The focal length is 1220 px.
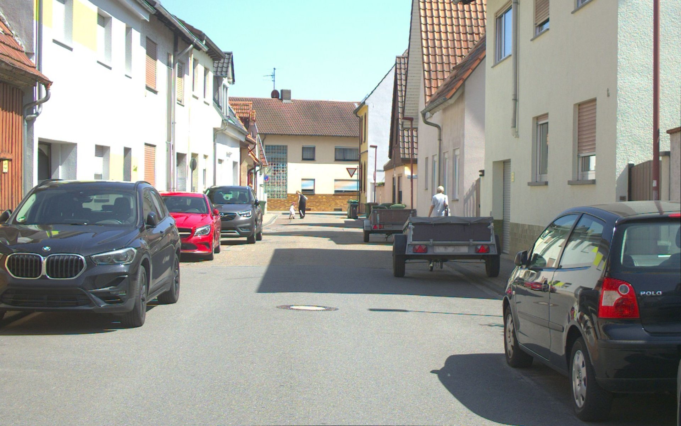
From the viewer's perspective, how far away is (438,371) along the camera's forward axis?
10.3 meters

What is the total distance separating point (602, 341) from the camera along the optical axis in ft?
25.8

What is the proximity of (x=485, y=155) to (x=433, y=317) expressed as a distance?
19223mm

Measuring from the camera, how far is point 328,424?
7.91 m

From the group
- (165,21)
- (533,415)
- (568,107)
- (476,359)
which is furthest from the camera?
(165,21)

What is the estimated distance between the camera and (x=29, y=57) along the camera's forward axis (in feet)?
66.3

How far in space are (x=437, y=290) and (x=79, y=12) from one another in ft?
32.3

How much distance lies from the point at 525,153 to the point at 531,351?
1564cm

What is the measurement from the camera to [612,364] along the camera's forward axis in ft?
25.6

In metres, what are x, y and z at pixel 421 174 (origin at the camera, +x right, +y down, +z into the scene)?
(3.67, -1.52, 53.71)

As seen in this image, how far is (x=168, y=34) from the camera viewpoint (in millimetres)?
34440

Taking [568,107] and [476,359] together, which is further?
[568,107]

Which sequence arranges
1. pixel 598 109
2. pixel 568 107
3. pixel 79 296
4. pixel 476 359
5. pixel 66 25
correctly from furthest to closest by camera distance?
pixel 66 25
pixel 568 107
pixel 598 109
pixel 79 296
pixel 476 359

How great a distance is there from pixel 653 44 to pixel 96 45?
12257mm

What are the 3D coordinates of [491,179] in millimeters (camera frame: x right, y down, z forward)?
(3841, -740, 30479)

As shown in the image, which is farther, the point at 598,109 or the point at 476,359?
the point at 598,109

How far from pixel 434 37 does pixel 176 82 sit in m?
9.23

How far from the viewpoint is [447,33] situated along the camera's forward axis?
40.4m

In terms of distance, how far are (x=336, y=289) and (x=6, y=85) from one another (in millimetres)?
6011

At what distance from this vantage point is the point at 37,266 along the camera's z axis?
1255 centimetres

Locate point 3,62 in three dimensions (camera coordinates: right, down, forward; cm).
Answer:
(-478, -207, 1732)

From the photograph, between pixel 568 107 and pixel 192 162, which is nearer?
pixel 568 107

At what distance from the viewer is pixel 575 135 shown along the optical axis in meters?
20.7
